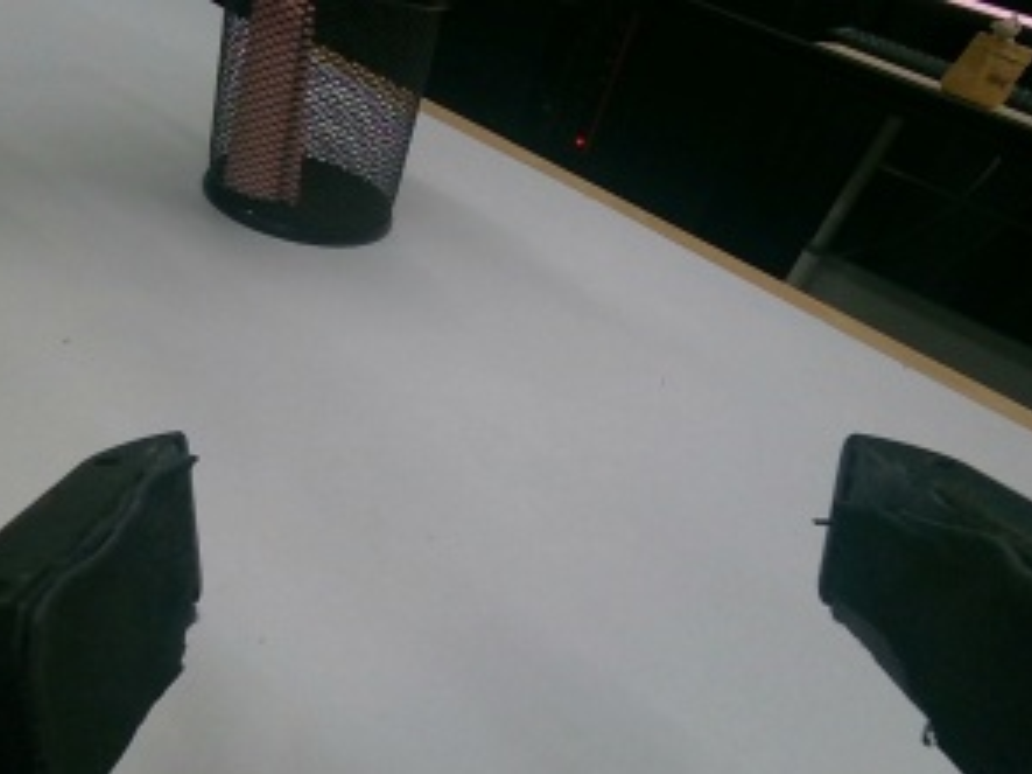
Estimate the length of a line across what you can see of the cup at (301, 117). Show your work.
Actual span: about 7.8 cm
Edges: (215, 113), (414, 124)
Span in pixels = sqrt((414 - 215)^2 + (124 - 113)^2) = 199 px
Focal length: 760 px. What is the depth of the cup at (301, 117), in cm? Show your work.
Distance = focal length * actual span / span in pixels = 760 * 7.8 / 199 = 29.8 cm
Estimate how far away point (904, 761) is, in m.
0.18
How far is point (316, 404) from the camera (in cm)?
22.9
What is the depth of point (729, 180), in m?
1.61
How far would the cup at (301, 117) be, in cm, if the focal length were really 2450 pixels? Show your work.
Distance = focal length * actual span / span in pixels = 2450 * 7.8 / 199 = 96.0 cm
